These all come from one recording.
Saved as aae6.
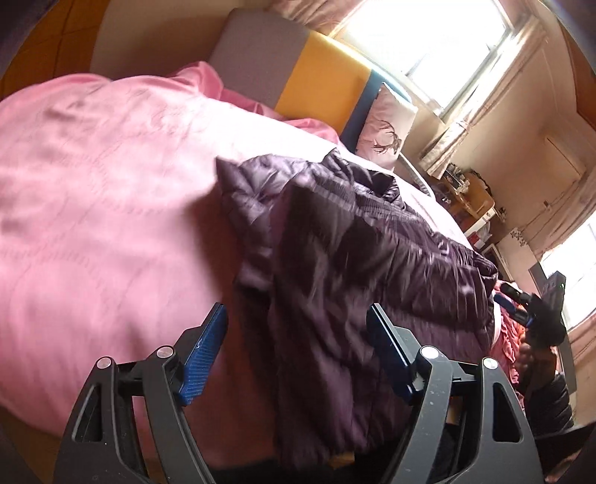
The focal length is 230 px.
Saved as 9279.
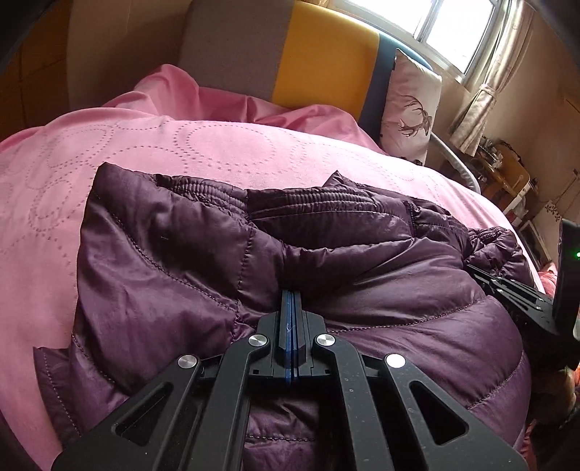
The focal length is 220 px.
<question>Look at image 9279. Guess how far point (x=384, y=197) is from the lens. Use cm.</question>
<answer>15.7 centimeters</answer>
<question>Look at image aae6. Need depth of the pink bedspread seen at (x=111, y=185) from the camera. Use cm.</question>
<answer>17.5 centimeters</answer>
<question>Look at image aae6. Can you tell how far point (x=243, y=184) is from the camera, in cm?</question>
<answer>21.6 centimeters</answer>
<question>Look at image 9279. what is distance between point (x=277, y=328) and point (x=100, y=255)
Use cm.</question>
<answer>9.4 centimeters</answer>
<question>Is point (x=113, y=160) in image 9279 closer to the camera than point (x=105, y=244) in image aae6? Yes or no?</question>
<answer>no</answer>
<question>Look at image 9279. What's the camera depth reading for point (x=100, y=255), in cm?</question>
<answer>8.1 centimeters</answer>
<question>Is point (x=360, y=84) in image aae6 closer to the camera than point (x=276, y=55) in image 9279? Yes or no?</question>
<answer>no</answer>
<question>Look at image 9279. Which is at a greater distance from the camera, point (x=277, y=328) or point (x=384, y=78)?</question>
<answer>point (x=384, y=78)</answer>
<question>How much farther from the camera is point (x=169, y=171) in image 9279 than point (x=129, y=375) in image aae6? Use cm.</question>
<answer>12.2 centimeters</answer>
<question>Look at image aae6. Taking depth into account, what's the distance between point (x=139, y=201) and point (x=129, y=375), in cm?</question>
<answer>18.4 centimeters</answer>
